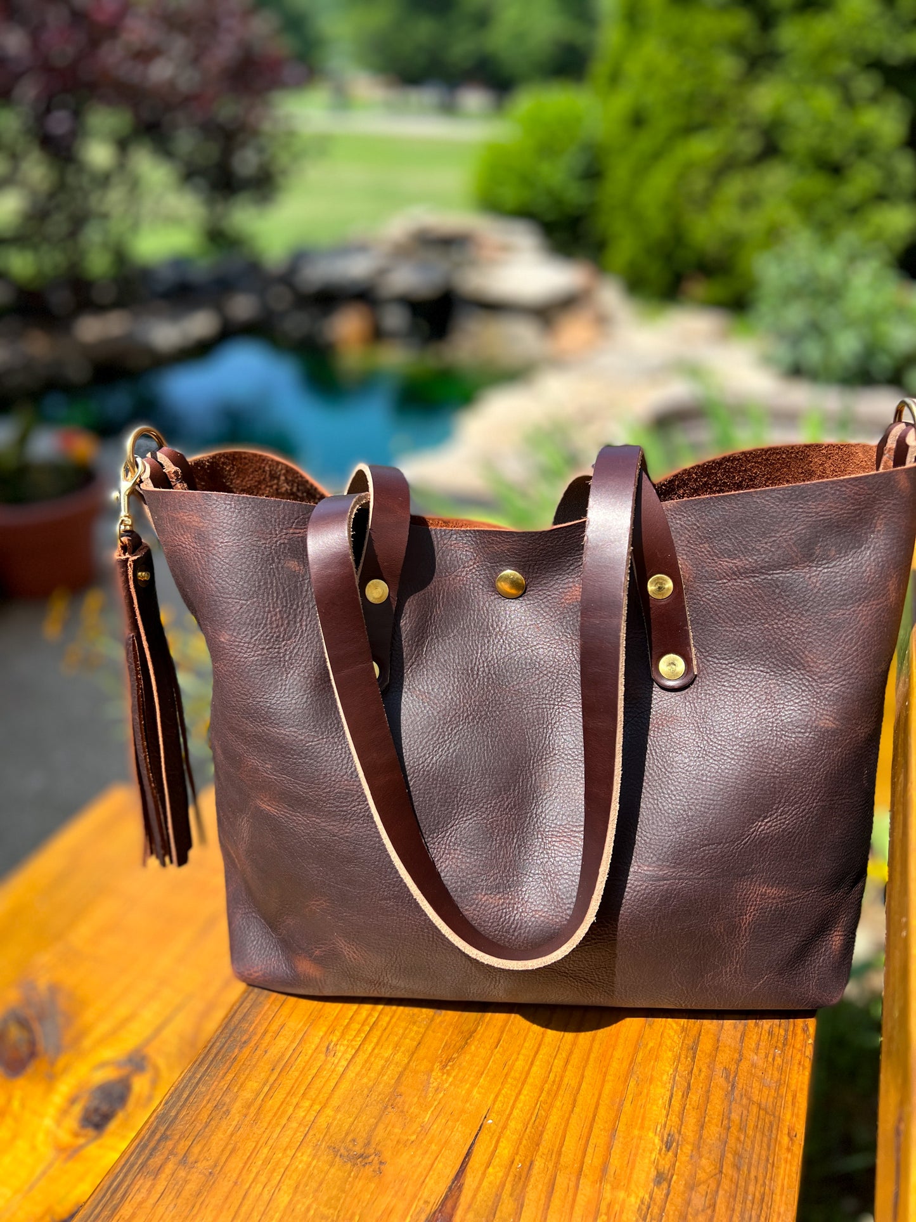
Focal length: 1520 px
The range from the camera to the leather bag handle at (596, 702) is 27.2 inches.
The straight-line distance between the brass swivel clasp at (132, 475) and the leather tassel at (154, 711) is 5.0 inches.
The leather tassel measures 1.0 inches across.
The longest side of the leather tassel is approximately 6.9 inches.
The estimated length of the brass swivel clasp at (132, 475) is 2.2 inches.
